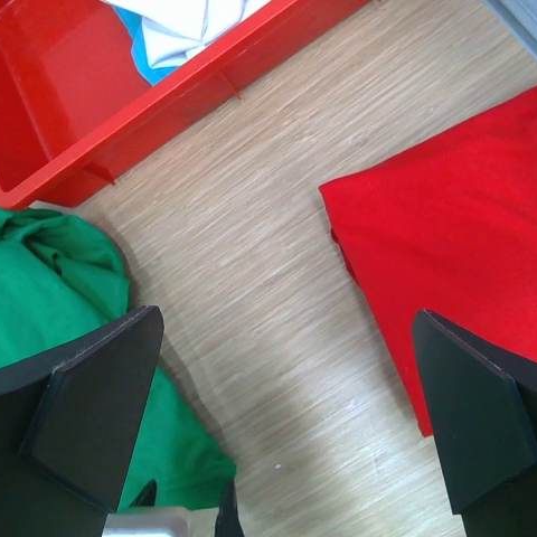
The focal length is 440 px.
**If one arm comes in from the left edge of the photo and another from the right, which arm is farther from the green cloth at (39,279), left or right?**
Right

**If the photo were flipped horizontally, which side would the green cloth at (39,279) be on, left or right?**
Right

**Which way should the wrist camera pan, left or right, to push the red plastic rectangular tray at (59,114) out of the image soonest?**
Right

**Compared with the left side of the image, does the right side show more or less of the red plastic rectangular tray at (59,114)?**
Less

